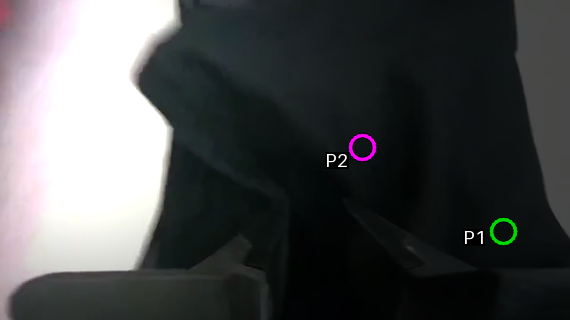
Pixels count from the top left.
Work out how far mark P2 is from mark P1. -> 6.5 centimetres
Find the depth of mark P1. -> 11.5 centimetres
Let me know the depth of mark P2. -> 12.1 centimetres
